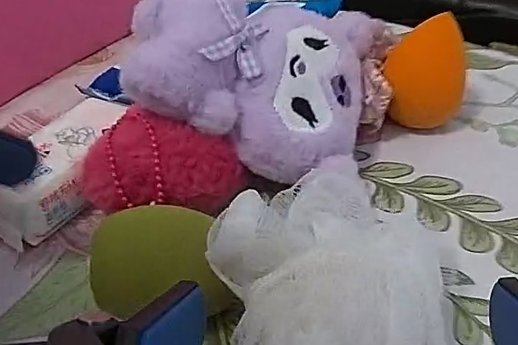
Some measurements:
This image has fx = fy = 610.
A list of the two items meant to run from right to left was accidentally written left to right. Which item heads that mistaken list, the orange sponge at (x=423, y=78) or the green sponge at (x=148, y=258)?
Answer: the green sponge
Which of the green sponge at (x=148, y=258) or the red fuzzy ball sits with a smaller gap to the image's lower border?
Answer: the green sponge
Scrolling through this picture from its lower end, which of the green sponge at (x=148, y=258) or the red fuzzy ball do you come across first?
Answer: the green sponge
Suppose you list the objects from nearest to farthest relative to the camera. Is the orange sponge at (x=423, y=78) listed later than the green sponge at (x=148, y=258)?
Answer: yes
Raising the minimum range of a depth filter until one of the orange sponge at (x=423, y=78) or the green sponge at (x=148, y=258) is dropped, which goes first?
Answer: the green sponge
Of the left or right border of the picture, which does the red fuzzy ball sit nearer to?
Answer: left
